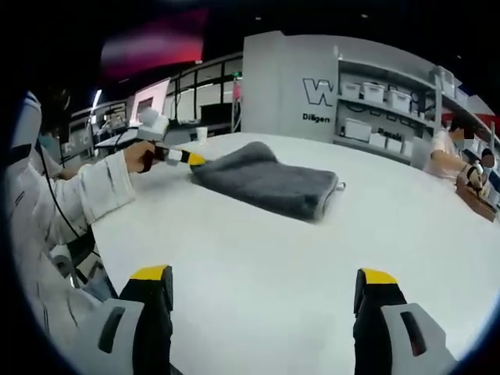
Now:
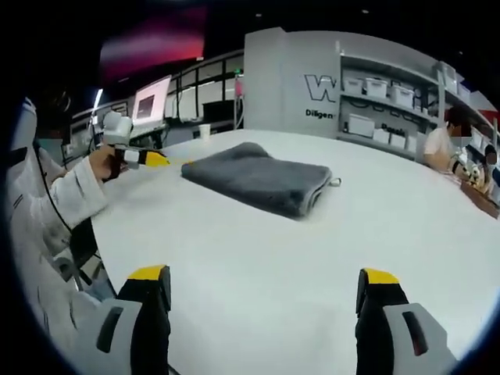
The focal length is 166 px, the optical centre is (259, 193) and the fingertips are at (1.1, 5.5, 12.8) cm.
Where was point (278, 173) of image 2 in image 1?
[288, 177]
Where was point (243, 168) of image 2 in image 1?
[253, 172]
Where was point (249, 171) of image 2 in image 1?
[259, 175]
